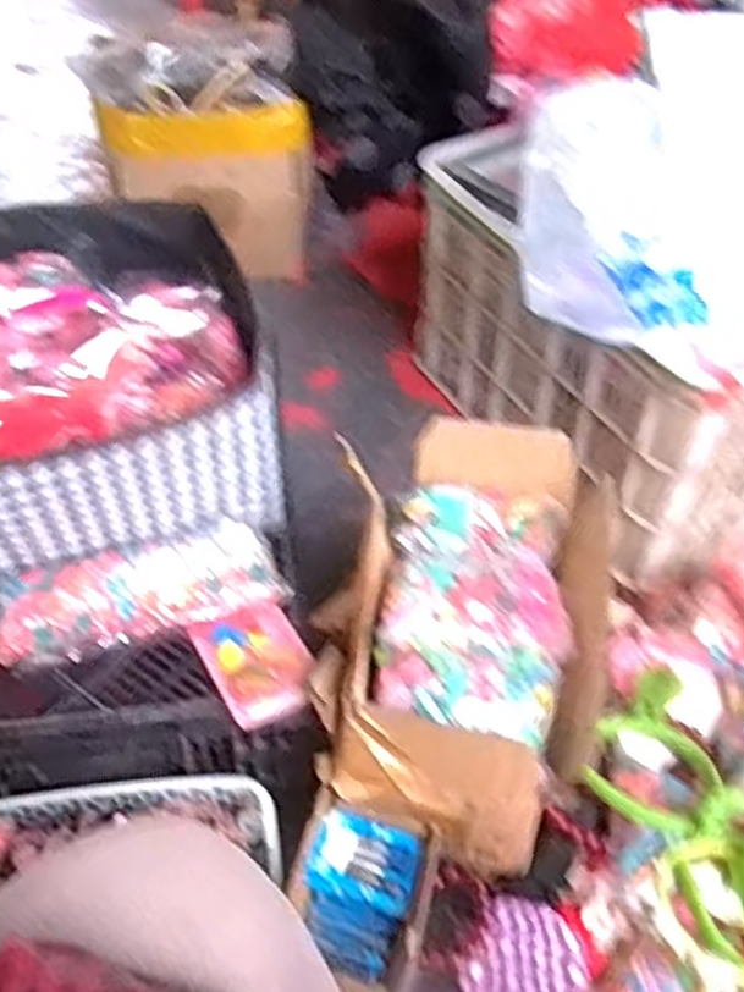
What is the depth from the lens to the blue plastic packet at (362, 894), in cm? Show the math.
Edges: (382, 821), (330, 967)
Physical size across the line of sight ≈ 12.2 cm
Size in the image = √((382 - 330)² + (967 - 821)²) = 155 px
Focal length ≈ 930 px
Distance = focal length × physical size / size in the image = 930 × 12.2 / 155 = 73.2 cm
